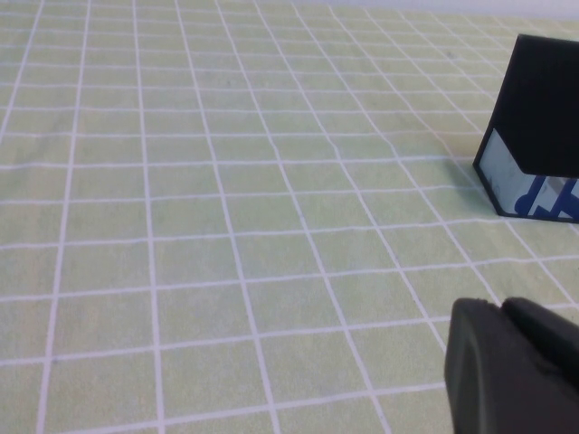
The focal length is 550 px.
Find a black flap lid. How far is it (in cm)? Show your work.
Location: (536, 117)
Edge pixels: (534, 36), (534, 174)
Span in the image = 174 - 36 = 138 px
True span ≈ 9.4 cm
Distance = focal length × true span / span in the image = 550 × 9.4 / 138 = 37.5 cm
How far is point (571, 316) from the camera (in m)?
0.317
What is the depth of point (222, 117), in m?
0.444
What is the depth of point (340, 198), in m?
0.378
